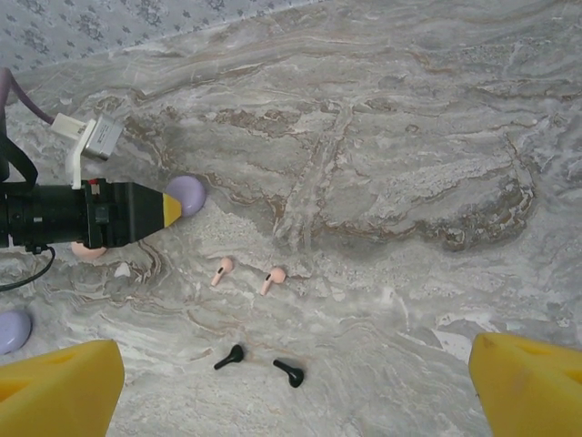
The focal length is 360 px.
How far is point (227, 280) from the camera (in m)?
0.381
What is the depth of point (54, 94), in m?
0.611
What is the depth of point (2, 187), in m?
0.283
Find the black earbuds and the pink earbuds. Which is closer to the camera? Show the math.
Black earbuds: at (290, 372), depth ≈ 31.7 cm
Pink earbuds: at (270, 278), depth ≈ 35.7 cm
Comparison: 31.7 < 35.7
Closer: black earbuds
